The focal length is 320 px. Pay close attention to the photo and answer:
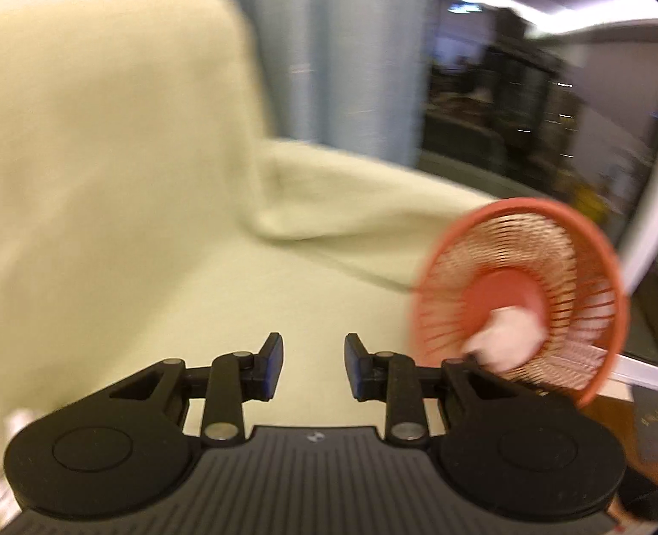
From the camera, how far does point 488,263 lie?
1.193 ft

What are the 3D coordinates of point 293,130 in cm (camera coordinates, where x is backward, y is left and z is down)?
(-45.9, 5.3, -21.3)

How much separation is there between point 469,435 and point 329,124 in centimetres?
47.0

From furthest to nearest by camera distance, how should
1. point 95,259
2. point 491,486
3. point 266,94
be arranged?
point 266,94, point 95,259, point 491,486

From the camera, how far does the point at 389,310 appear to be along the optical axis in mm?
445

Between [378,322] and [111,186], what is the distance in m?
0.360

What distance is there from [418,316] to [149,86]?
342mm

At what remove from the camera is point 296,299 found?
43.6cm

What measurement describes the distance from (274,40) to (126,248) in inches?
13.38

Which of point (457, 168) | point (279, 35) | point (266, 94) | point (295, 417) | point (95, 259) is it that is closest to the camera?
point (95, 259)

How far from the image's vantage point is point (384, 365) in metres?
0.103

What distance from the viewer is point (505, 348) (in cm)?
30.5

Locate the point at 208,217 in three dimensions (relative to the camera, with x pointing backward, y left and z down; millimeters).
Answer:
(-414, 167, -70)

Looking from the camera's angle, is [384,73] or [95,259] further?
[384,73]

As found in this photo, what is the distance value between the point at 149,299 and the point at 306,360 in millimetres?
206

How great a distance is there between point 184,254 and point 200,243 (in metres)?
0.034

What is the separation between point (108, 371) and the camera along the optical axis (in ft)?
0.940

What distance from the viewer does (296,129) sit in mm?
457

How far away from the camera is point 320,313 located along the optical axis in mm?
422

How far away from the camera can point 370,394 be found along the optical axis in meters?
0.101

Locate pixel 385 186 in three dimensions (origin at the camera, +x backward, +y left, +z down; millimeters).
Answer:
(-425, -79, -112)

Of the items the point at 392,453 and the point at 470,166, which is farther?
the point at 470,166

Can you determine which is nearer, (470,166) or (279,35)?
(279,35)
